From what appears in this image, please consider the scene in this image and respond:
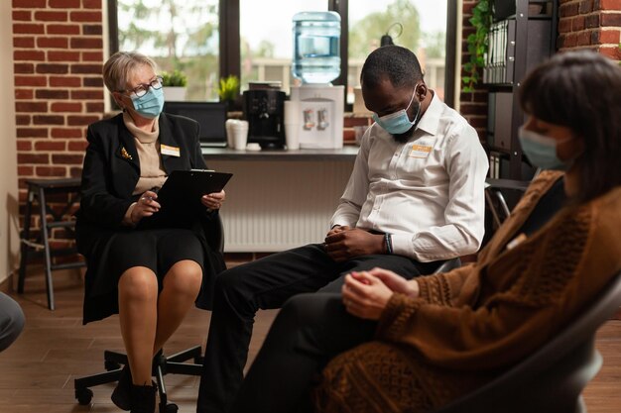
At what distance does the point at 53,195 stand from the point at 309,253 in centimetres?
256

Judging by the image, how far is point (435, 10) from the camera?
192 inches

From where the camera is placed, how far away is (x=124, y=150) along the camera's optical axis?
9.09 ft

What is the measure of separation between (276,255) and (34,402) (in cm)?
105

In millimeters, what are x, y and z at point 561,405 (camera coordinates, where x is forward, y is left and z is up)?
(1465, -455, -361)

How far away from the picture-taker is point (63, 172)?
4652 mm

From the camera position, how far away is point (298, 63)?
4.75 metres

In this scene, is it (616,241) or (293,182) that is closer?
(616,241)

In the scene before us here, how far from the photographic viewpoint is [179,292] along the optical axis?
263cm

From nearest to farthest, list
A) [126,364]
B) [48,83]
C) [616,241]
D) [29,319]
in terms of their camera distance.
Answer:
[616,241]
[126,364]
[29,319]
[48,83]

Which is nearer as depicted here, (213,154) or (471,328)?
(471,328)

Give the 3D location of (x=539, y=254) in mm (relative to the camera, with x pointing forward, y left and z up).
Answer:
(1449, -409, -85)

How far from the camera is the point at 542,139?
1.50 meters

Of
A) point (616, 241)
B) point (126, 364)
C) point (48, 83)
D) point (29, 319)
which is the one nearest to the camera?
point (616, 241)

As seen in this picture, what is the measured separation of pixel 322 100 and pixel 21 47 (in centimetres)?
172

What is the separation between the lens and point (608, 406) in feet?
9.00

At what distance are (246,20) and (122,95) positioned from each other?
223 centimetres

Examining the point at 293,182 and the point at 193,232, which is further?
the point at 293,182

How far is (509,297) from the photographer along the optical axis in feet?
4.83

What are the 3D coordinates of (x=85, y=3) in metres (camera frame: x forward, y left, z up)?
(4.52, 1.25, 1.14)

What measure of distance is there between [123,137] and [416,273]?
3.72 feet

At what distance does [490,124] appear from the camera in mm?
4660

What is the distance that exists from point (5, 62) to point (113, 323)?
5.47 ft
